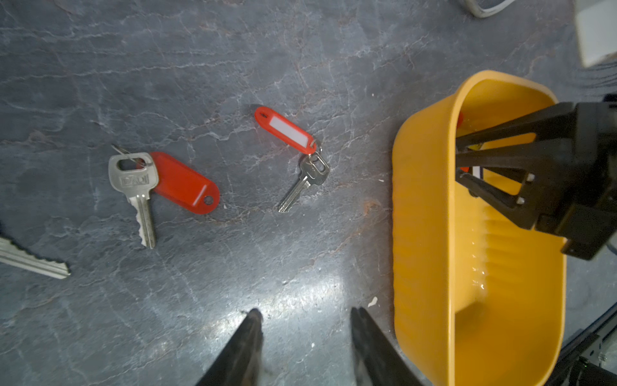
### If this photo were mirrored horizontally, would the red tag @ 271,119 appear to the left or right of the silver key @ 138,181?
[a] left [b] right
a

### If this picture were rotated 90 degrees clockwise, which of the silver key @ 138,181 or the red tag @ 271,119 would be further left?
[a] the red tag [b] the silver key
b

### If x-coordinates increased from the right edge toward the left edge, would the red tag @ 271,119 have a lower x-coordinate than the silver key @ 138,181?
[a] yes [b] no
a

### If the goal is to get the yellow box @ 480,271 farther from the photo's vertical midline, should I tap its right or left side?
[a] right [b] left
b

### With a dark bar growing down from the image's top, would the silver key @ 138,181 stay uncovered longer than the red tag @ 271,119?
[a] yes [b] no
a

